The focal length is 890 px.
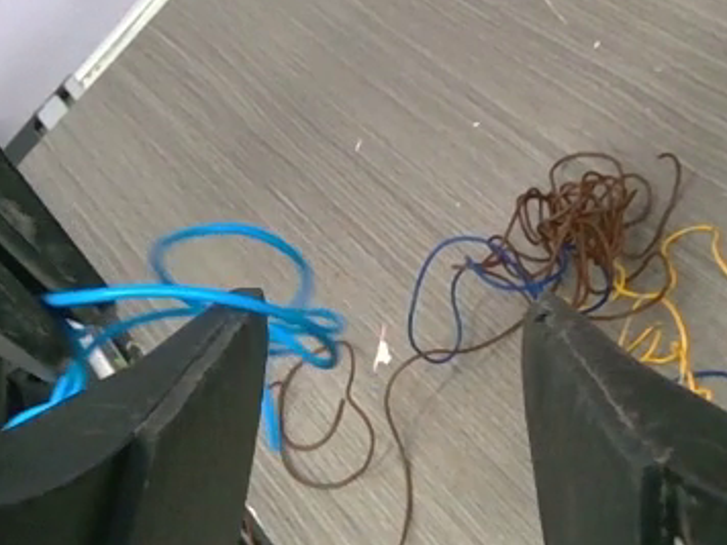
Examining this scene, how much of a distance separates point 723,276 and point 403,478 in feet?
0.55

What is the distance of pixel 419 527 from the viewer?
39.6cm

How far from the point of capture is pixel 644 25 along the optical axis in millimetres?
427

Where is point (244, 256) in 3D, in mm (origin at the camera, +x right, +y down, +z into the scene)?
(-66, -10, 498)

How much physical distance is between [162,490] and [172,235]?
45.2 cm

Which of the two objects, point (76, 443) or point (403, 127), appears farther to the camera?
point (403, 127)

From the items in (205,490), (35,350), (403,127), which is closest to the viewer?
(205,490)

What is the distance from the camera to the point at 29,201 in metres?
0.13

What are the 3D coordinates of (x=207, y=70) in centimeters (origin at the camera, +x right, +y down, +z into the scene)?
(-10.0, -13.1, 56.7)

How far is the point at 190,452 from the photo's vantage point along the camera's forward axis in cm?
10.0

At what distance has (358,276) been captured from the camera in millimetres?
457

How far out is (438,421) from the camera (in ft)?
1.34

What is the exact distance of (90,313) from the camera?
0.461ft

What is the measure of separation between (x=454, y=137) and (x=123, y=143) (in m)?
0.24

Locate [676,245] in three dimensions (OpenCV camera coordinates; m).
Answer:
(0.138, -0.012, 0.383)

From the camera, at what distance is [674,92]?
1.335ft

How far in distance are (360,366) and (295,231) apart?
0.298ft

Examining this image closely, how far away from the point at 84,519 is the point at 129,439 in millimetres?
17

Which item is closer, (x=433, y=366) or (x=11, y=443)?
(x=11, y=443)

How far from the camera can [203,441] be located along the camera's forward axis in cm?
10.6

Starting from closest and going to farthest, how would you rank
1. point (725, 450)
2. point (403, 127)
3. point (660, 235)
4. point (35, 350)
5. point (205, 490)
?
point (725, 450) → point (205, 490) → point (35, 350) → point (660, 235) → point (403, 127)

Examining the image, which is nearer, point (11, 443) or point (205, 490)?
point (11, 443)

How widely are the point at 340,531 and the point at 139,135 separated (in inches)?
11.62
